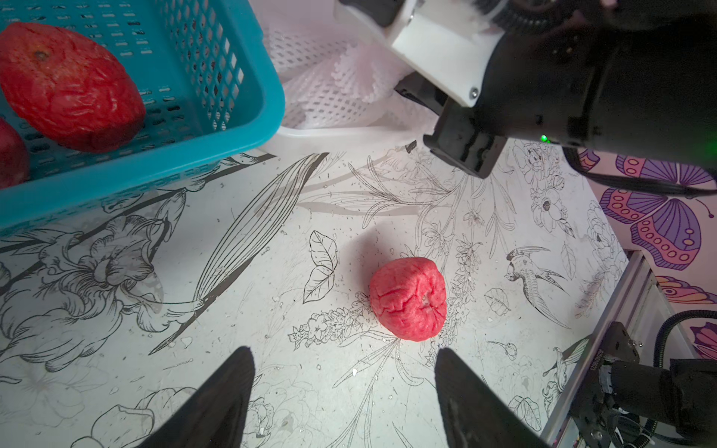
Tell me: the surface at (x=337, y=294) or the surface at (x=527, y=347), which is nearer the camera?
surface at (x=337, y=294)

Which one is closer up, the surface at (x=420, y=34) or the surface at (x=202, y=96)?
surface at (x=420, y=34)

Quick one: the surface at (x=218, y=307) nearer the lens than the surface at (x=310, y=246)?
yes

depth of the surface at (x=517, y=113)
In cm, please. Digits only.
13.3

